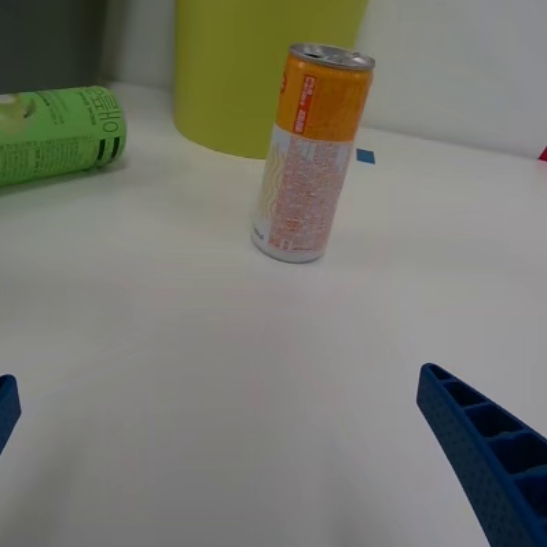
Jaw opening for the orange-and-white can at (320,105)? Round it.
~5 centimeters.

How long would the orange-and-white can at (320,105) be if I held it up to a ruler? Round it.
~14 centimeters.

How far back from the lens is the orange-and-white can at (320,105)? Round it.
~31 centimeters.

